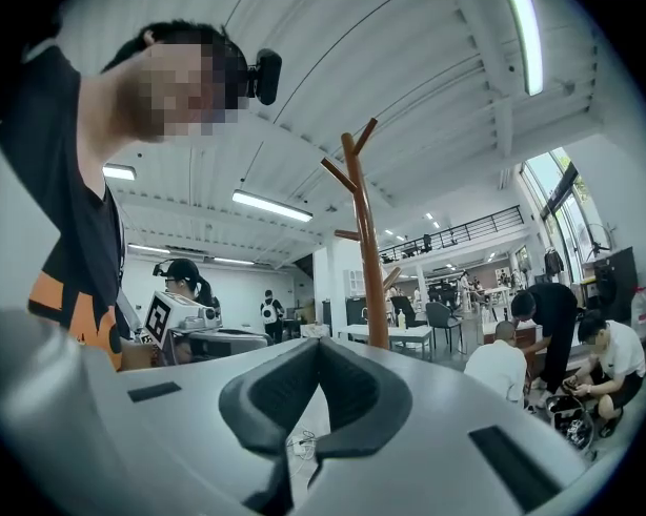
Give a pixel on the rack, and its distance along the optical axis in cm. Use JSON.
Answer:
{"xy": [365, 240], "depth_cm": 28.8}

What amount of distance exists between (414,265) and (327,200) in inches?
178.27

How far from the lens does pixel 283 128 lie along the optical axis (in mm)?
1310

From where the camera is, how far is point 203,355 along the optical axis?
0.501ft

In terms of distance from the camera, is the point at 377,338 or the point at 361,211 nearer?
the point at 377,338

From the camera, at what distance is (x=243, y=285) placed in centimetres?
437.9

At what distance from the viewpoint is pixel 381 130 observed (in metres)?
1.35

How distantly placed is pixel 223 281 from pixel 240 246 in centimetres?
117.5

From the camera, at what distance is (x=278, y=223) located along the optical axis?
3.22 m

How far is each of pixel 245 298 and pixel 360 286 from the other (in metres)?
3.25

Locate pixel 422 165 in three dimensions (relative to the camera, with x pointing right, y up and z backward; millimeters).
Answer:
(1344, 1259, -1776)

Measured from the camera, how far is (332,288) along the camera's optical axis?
11.050 ft

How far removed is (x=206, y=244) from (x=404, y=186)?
4.63 metres

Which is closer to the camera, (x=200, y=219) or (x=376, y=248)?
(x=376, y=248)

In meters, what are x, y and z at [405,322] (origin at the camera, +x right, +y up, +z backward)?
(1.248, -0.970, -2.151)

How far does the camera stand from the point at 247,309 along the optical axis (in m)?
4.27

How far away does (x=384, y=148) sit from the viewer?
1579mm

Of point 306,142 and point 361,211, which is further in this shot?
point 306,142
